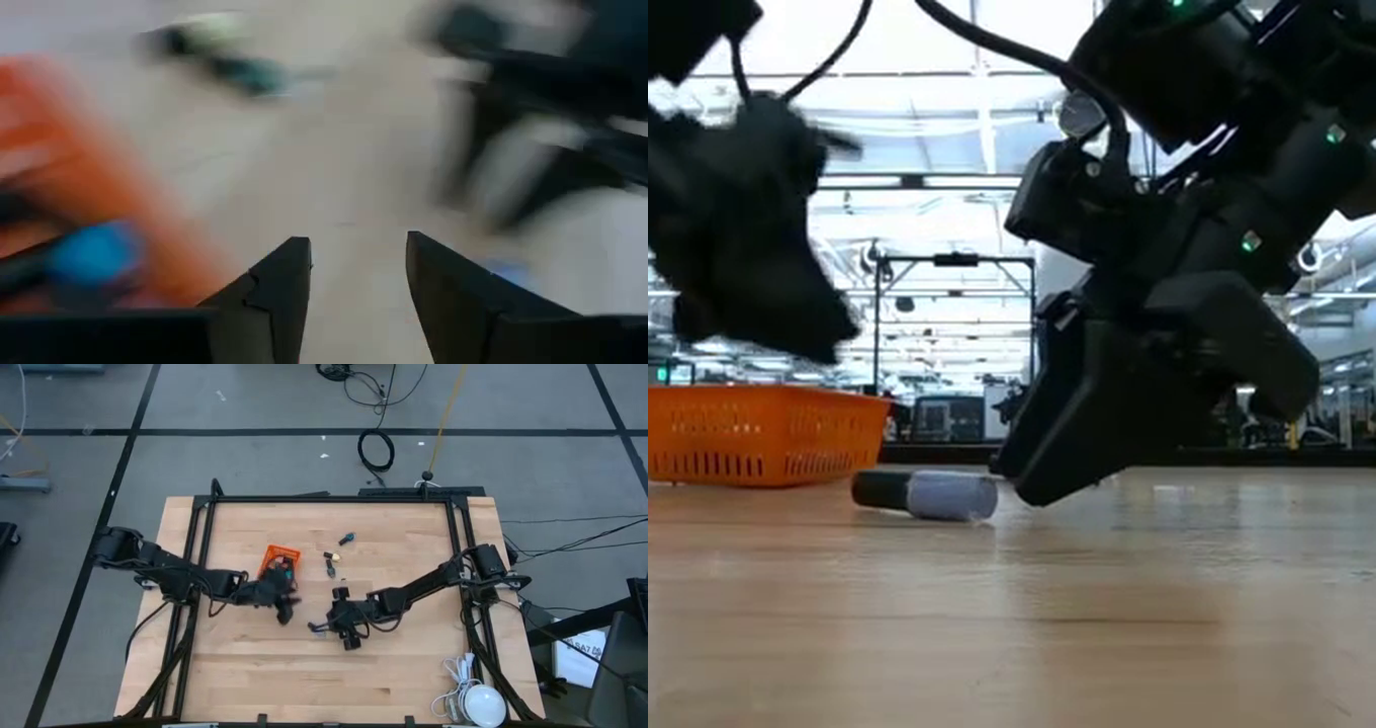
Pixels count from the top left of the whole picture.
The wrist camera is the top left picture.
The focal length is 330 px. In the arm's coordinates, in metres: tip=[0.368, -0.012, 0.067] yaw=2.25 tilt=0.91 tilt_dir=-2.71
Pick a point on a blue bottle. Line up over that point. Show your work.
Blue bottle: at (91, 252)
Going straight down, the gripper lands at: (304, 291)
Error right in the picture ≈ -0.097 m
Error up in the picture ≈ 0.007 m
Picture right, in the arm's axes = (cos(yaw), sin(yaw)) = (cos(2.25), sin(2.25)) = (-0.628, 0.778)
Picture up, in the arm's axes = (-sin(yaw), cos(yaw)) = (-0.778, -0.628)
Move = error right × picture right + error up × picture up = -0.097 × (-0.628, 0.778) + 0.007 × (-0.778, -0.628) = (0.055, -0.080) m
Goal = tip + move = (0.368, -0.012) + (0.055, -0.080) = (0.423, -0.092) m
Length of the move = √(0.055² + (-0.080)²) = 0.097 m
Lined up already (within 0.02 m)? 0.097 ≥ 0.02, so no
